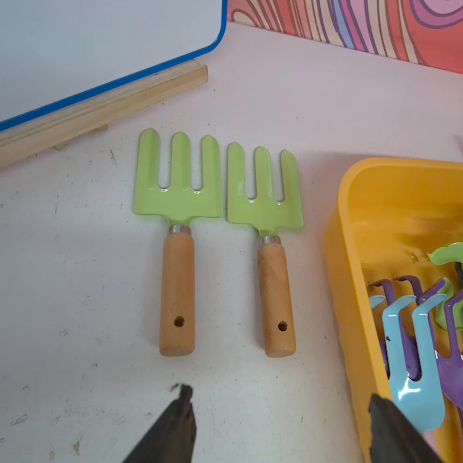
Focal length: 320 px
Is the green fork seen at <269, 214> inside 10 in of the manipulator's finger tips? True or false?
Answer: true
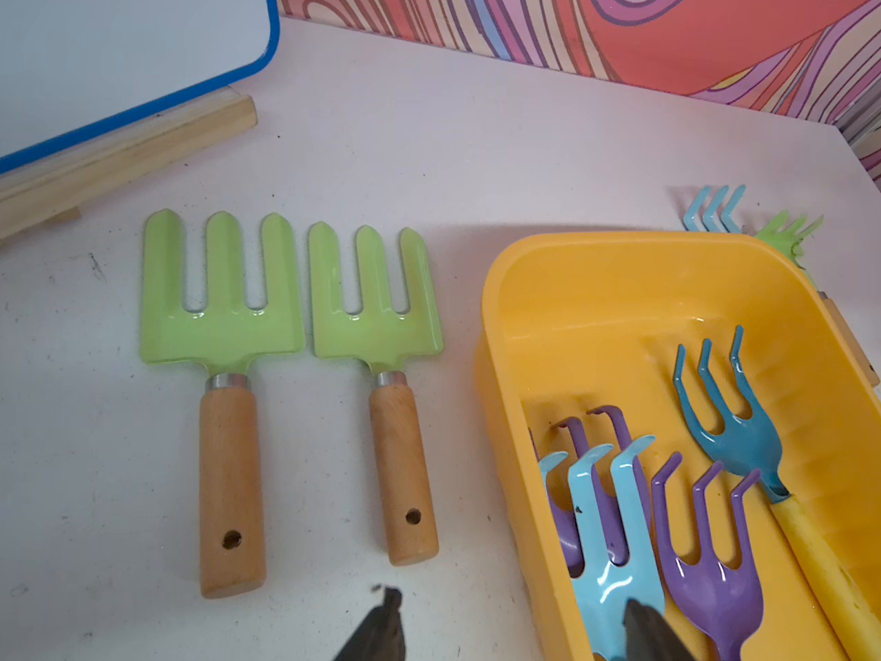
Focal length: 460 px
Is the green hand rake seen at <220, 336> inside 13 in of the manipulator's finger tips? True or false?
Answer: true
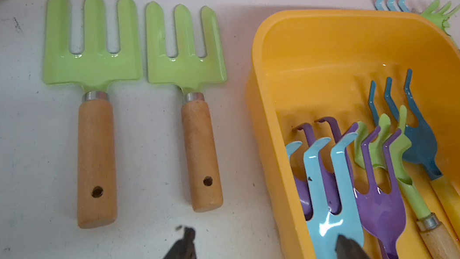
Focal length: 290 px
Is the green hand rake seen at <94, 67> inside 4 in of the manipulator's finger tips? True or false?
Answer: false
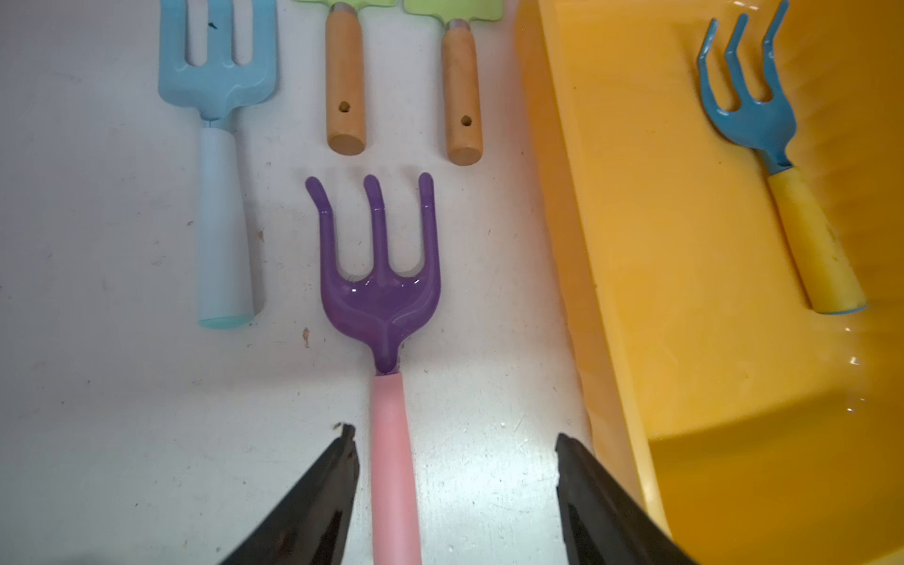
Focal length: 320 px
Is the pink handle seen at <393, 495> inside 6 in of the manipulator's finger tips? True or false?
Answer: true
